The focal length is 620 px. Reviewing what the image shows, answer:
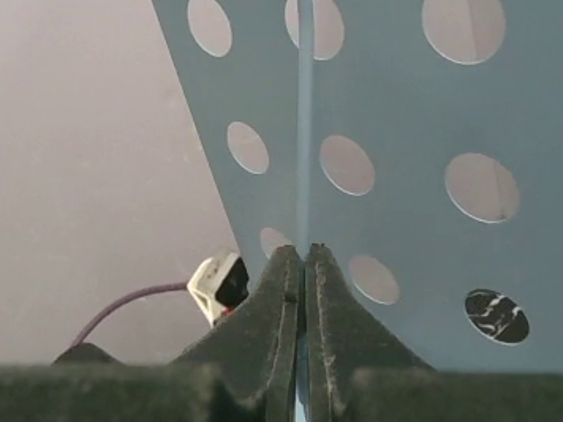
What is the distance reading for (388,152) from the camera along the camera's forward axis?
0.567ft

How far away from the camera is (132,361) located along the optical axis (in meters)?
0.790

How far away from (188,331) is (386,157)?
2.212ft

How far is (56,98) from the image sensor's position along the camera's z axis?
25.01 inches

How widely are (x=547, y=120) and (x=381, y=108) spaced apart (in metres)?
0.047

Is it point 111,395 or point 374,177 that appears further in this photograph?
point 374,177

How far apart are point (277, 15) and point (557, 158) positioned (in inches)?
3.39

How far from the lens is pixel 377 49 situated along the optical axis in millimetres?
156

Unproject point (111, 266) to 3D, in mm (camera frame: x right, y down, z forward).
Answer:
(-196, 63, 729)

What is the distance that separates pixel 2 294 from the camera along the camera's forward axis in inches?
26.94

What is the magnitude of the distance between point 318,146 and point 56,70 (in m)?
0.509

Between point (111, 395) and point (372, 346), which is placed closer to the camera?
point (111, 395)

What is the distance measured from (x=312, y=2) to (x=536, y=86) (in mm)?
62

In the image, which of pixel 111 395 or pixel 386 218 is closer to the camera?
pixel 111 395

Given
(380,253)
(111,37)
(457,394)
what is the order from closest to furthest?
(457,394)
(380,253)
(111,37)

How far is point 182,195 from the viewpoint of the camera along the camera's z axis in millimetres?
737

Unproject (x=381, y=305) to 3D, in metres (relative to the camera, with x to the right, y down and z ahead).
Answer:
(0.034, 0.032, 0.211)

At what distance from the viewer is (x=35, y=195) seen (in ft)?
2.171

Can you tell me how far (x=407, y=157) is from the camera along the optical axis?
16.9 centimetres

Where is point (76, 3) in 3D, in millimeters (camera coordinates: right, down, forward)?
(-202, -205, 611)

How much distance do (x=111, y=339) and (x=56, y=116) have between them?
28.1 centimetres

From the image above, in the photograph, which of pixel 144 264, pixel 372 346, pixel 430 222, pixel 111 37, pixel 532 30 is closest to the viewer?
pixel 372 346

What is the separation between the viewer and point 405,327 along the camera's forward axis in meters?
0.209
